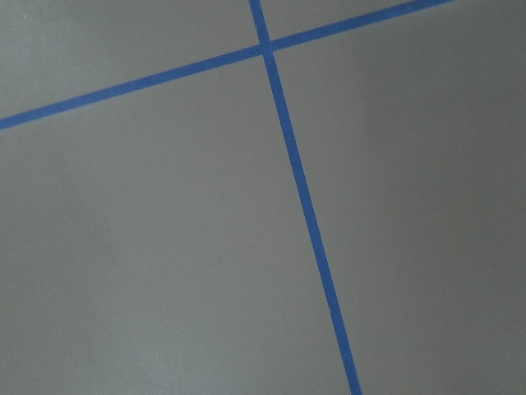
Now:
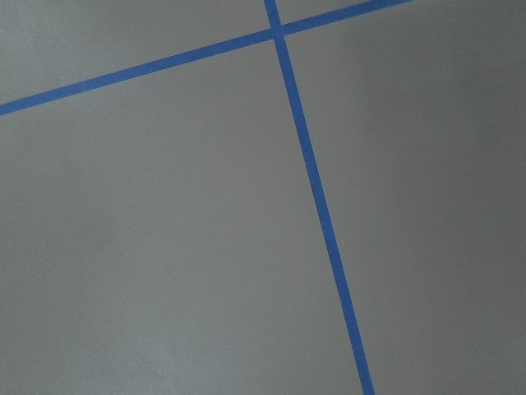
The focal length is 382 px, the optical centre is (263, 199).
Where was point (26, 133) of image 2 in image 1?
[23, 147]
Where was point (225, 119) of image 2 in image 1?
[216, 132]
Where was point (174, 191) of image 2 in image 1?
[168, 202]
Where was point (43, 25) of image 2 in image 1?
[39, 42]
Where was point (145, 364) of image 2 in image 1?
[141, 371]
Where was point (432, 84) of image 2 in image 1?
[415, 96]
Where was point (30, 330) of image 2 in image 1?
[28, 339]
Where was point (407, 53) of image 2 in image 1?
[390, 66]
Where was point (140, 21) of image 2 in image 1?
[133, 38]
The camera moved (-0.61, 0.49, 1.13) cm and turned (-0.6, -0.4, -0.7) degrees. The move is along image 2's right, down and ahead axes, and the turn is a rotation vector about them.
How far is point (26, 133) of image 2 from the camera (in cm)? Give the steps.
In image 1: (23, 147)
Lens distortion: small
With the camera's turn undone = (23, 147) rotated by (0.6, 0.4, 0.7) degrees = (27, 140)
Disparity in y = 140 - 133 = 7 px, too small to triangulate
Depth ≈ 36.2 cm
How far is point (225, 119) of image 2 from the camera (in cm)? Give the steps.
In image 1: (216, 132)
Lens distortion: small
With the camera's turn undone = (216, 132) rotated by (0.6, 0.4, 0.7) degrees = (219, 127)
Disparity in y = 127 - 119 = 8 px, too small to triangulate
Depth ≈ 35.2 cm
